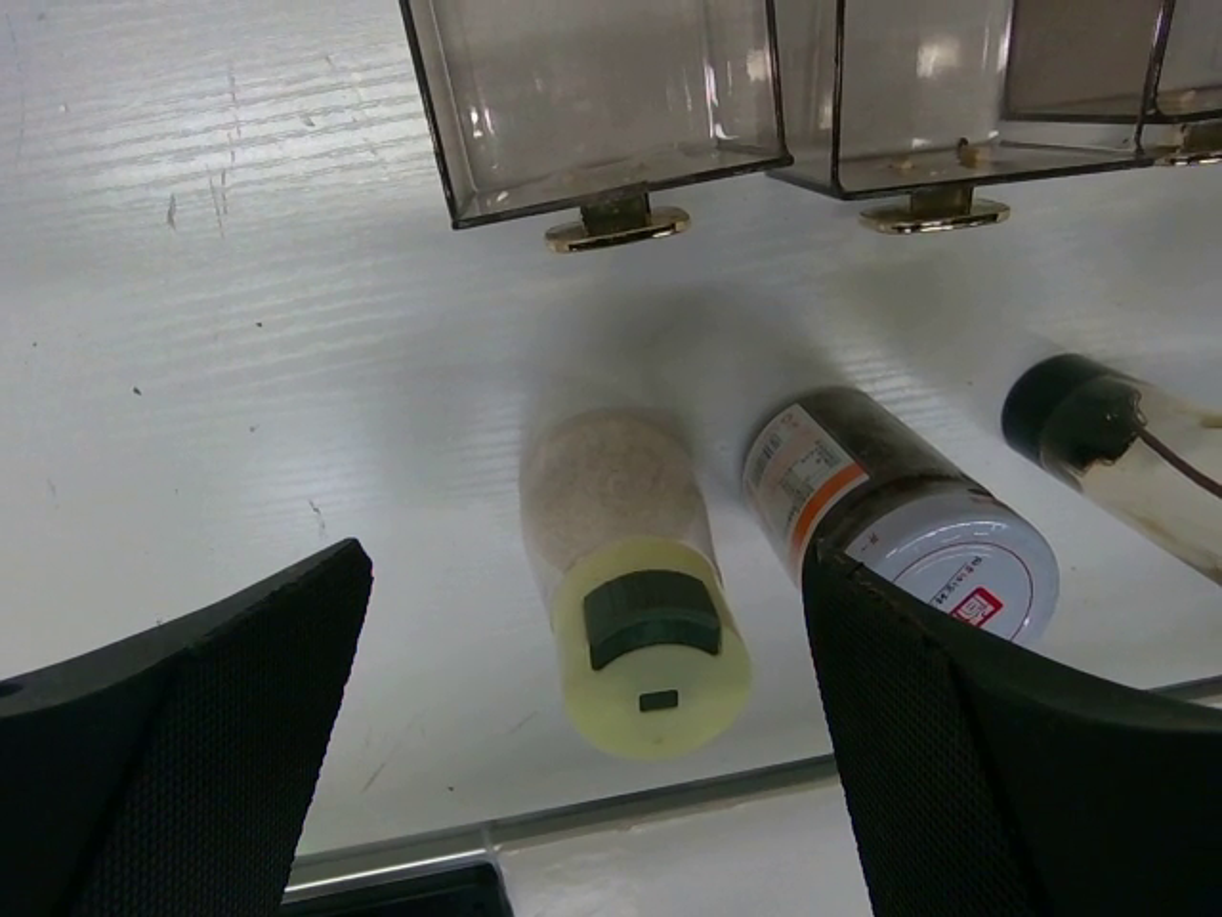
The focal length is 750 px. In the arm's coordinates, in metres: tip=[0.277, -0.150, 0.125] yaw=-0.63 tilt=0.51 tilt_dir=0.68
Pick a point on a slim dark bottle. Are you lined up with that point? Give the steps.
Slim dark bottle: pixel (1127, 444)
Going straight down, the gripper lands at: (545, 383)
Offset right in the image ≈ 0.179 m
Offset up in the image ≈ -0.009 m
Image right, in the arm's axes = (cos(yaw), sin(yaw)) = (cos(-0.63), sin(-0.63)) = (0.808, -0.589)
Image up, in the arm's axes = (-sin(yaw), cos(yaw)) = (0.589, 0.808)
Move = offset right × image right + offset up × image up = 0.179 × (0.808, -0.589) + (-0.009) × (0.589, 0.808) = (0.139, -0.113) m
Target = tip + move = (0.277, -0.150) + (0.139, -0.113) = (0.416, -0.263) m
Length of the move = √(0.139² + (-0.113)²) = 0.179 m
Lined up (within 0.02 m)? 0.179 ≥ 0.02, so no
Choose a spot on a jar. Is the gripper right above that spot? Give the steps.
Jar: pixel (837, 478)
Going straight down, the gripper lands at: (545, 383)
Offset right in the image ≈ 0.081 m
Offset up in the image ≈ -0.014 m
Image right, in the arm's axes = (cos(yaw), sin(yaw)) = (cos(-0.63), sin(-0.63)) = (0.808, -0.589)
Image up, in the arm's axes = (-sin(yaw), cos(yaw)) = (0.589, 0.808)
Move = offset right × image right + offset up × image up = 0.081 × (0.808, -0.589) + (-0.014) × (0.589, 0.808) = (0.057, -0.059) m
Target = tip + move = (0.277, -0.150) + (0.057, -0.059) = (0.334, -0.209) m
Length of the move = √(0.057² + (-0.059)²) = 0.082 m
Lined up (within 0.02 m)? 0.082 ≥ 0.02, so no
